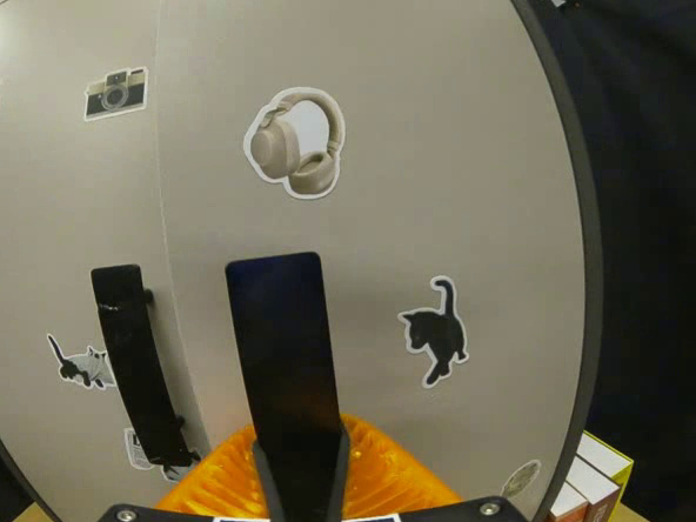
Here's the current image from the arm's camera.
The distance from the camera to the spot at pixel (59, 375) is 17.2 cm.
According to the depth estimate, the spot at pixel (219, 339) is 15.0 cm from the camera.
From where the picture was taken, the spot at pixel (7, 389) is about 16.2 cm away.
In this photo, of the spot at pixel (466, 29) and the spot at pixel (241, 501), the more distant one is the spot at pixel (466, 29).
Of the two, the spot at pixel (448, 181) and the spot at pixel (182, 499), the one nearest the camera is the spot at pixel (182, 499).
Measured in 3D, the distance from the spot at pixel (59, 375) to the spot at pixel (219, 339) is 13.1 cm.
